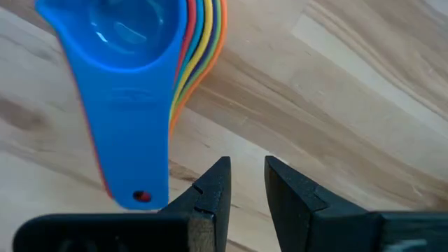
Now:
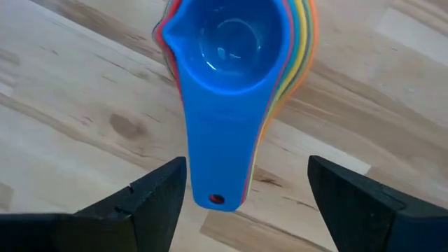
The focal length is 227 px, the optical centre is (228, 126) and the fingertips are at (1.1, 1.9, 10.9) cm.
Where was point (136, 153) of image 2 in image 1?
[33, 147]
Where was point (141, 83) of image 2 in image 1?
[44, 65]
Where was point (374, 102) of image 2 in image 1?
[291, 102]
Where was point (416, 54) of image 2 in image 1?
[326, 61]
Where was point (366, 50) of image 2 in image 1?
[283, 50]
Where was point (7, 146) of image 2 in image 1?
out of view
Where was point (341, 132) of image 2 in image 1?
[263, 130]
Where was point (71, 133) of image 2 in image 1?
out of view
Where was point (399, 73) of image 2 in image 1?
[312, 76]
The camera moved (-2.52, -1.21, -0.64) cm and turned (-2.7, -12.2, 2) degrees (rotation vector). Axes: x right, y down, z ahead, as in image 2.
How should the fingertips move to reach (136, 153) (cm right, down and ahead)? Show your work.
Same point in image 1: (33, 147)
Lens distortion: small
Without the rotation = (33, 147) rotated by (2.7, 12.2, -2) degrees = (106, 139)
Parallax in x = 106 - 136 = -30 px
Pixels from centre = 106 - 228 = -122 px
Depth = (focal length * move right - pixels from centre * move ahead) / parallax = (227 * (-2.52) - (-122) * (-0.64)) / (-30) = (-572.04 - 78.08) / (-30) = -650.12 / (-30) = 21.7 cm
Right of the camera = (x - centre x) * depth / focal length = (136 - 228) * 21.7 / 227 = -8.8 cm
Down from the camera = (y - centre y) * depth / focal length = (153 - 126) * 21.7 / 227 = 2.6 cm
From the fingertips = (right, down, depth) - fingertips = (-8.8, 2.6, 21.7) - (1.1, 1.9, 10.9) = (-9.9, 0.7, 10.8) cm
If I closed now, would that point be between the fingertips? no
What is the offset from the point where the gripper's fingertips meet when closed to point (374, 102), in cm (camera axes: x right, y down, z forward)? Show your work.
Same point in image 1: (291, 102)
Lens distortion: small
Without the rotation = (291, 102) rotated by (2.7, 12.2, -2) degrees = (347, 85)
Parallax in x = 347 - 374 = -27 px
Pixels from centre = 347 - 228 = 119 px
Depth = (focal length * move right - pixels from centre * move ahead) / parallax = (227 * (-2.52) - 119 * (-0.64)) / (-27) = (-572.04 - (-76.16)) / (-27) = -495.88 / (-27) = 18.4 cm
Right of the camera = (x - centre x) * depth / focal length = (374 - 228) * 18.4 / 227 = 11.8 cm
Down from the camera = (y - centre y) * depth / focal length = (102 - 126) * 18.4 / 227 = -1.9 cm
From the fingertips = (right, down, depth) - fingertips = (11.8, -1.9, 18.4) - (1.1, 1.9, 10.9) = (10.7, -3.8, 7.5) cm
If I closed now, would that point be between the fingertips? no
